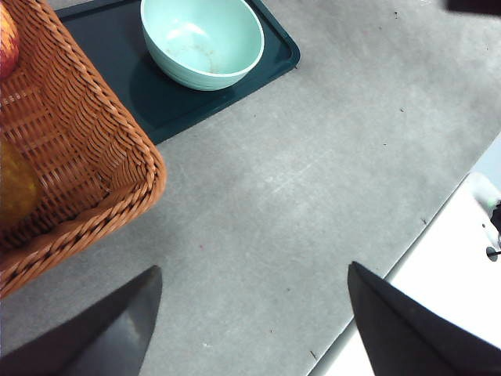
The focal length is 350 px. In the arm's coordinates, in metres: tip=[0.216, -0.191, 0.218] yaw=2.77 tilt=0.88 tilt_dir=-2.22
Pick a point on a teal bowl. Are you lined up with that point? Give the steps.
Teal bowl: at (206, 43)
Spot straight below the gripper: (179, 331)
Offset right in the image ≈ -0.004 m
Offset up in the image ≈ 0.301 m
Image right, in the arm's axes = (cos(yaw), sin(yaw)) = (cos(2.77), sin(2.77)) = (-0.932, 0.363)
Image up, in the arm's axes = (-sin(yaw), cos(yaw)) = (-0.363, -0.932)
Move = offset right × image right + offset up × image up = -0.004 × (-0.932, 0.363) + 0.301 × (-0.363, -0.932) = (-0.106, -0.282) m
Target = tip + move = (0.216, -0.191) + (-0.106, -0.282) = (0.110, -0.473) m
Length of the move = √((-0.106)² + (-0.282)²) = 0.301 m
Lined up (within 0.02 m)? 0.301 ≥ 0.02, so no
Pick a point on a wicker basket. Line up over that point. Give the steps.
Wicker basket: at (102, 171)
Spot straight below the gripper: (179, 331)
Offset right in the image ≈ -0.080 m
Offset up in the image ≈ 0.120 m
Image right, in the arm's axes = (cos(yaw), sin(yaw)) = (cos(2.77), sin(2.77)) = (-0.932, 0.363)
Image up, in the arm's axes = (-sin(yaw), cos(yaw)) = (-0.363, -0.932)
Move = offset right × image right + offset up × image up = -0.080 × (-0.932, 0.363) + 0.120 × (-0.363, -0.932) = (0.031, -0.141) m
Target = tip + move = (0.216, -0.191) + (0.031, -0.141) = (0.247, -0.332) m
Length of the move = √(0.031² + (-0.141)²) = 0.144 m
Lined up to begin with (within 0.02 m)? 0.144 ≥ 0.02, so no
